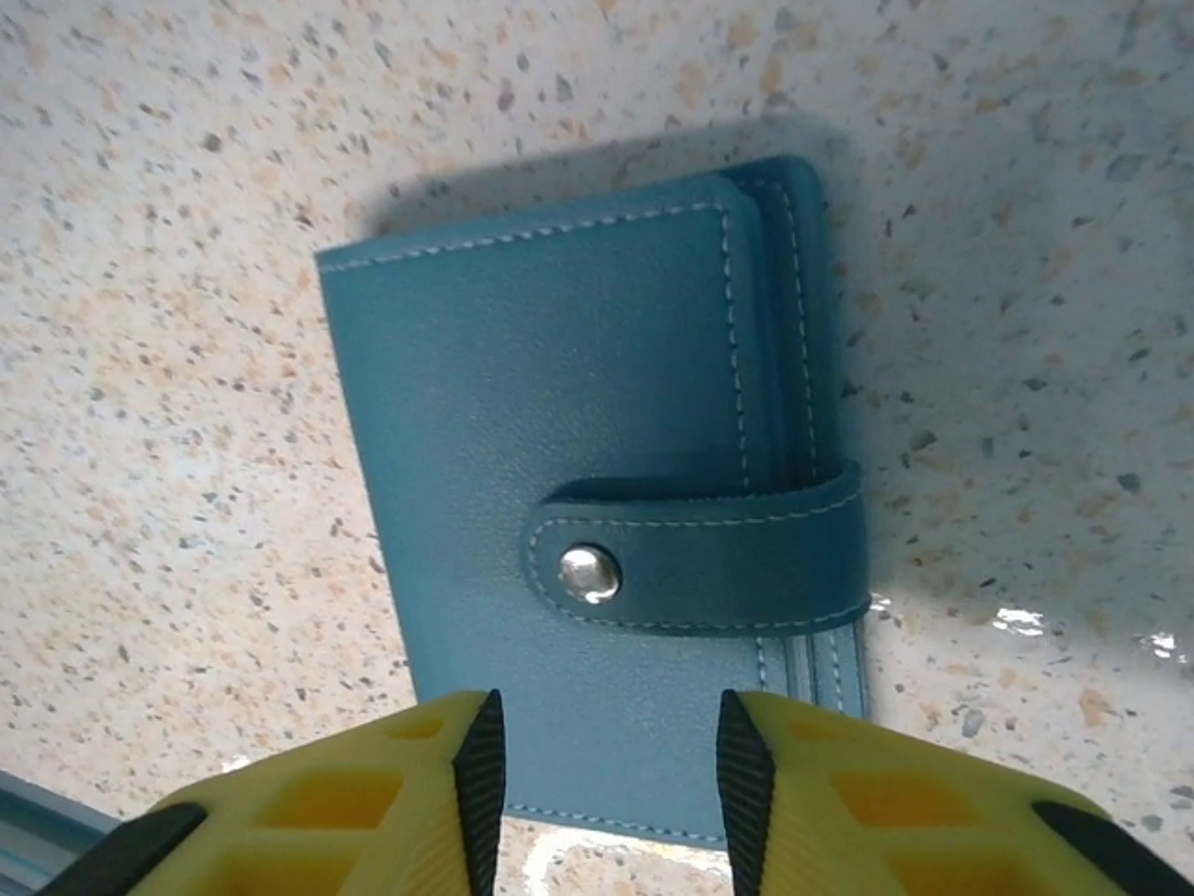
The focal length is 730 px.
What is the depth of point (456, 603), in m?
0.12
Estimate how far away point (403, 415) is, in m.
0.12
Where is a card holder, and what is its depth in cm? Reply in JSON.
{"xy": [590, 391], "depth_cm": 10.2}
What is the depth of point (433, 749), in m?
0.07
